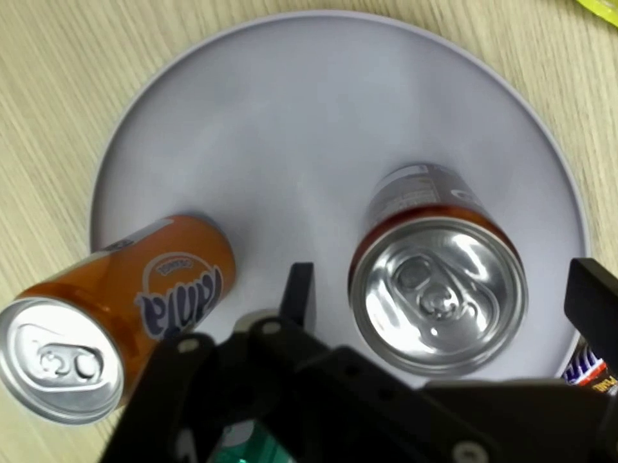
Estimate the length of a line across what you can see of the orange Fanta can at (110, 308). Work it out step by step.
True span ~ 11.1 cm
Endpoints: (19, 400), (201, 218)
Apparent span = sqrt((201 - 19)**2 + (400 - 218)**2) = 257 px
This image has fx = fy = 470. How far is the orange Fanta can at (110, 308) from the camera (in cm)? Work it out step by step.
Depth = focal length * true span / apparent span = 470 * 11.1 / 257 = 20.3 cm
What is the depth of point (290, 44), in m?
0.222
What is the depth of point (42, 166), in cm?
26.6
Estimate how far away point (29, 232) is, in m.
0.280
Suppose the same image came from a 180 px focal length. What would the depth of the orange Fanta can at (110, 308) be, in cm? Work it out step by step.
Depth = focal length * true span / apparent span = 180 * 11.1 / 257 = 7.8 cm
